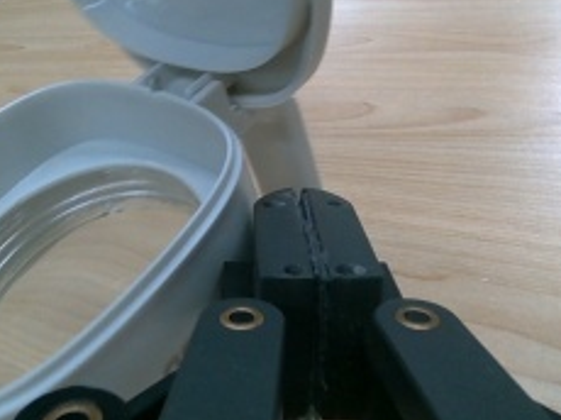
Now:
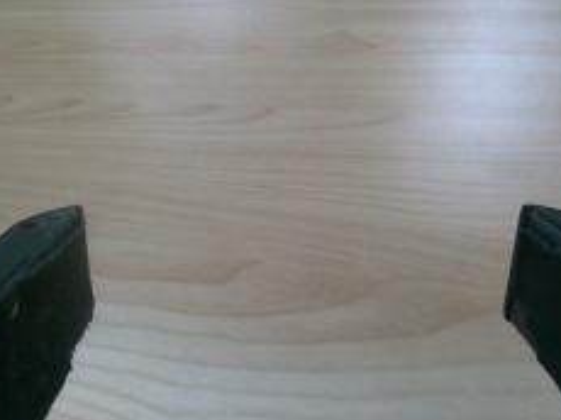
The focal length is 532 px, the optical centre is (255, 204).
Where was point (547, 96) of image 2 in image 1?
out of view
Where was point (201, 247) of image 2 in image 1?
out of view
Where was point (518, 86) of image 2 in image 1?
out of view
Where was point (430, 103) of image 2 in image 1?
out of view
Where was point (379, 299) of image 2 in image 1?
out of view
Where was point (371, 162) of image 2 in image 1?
out of view
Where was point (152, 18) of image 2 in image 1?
[516, 8]
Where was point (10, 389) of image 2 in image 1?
on the gripper
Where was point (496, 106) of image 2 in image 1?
out of view
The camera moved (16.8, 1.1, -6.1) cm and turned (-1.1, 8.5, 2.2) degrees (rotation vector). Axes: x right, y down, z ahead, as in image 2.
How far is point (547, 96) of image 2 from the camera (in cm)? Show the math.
Same point in image 1: out of view, so can't triangulate
Estimated depth: about 25.6 cm
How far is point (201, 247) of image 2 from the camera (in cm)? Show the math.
Same point in image 1: out of view, so can't triangulate
Estimated depth: about 22.5 cm
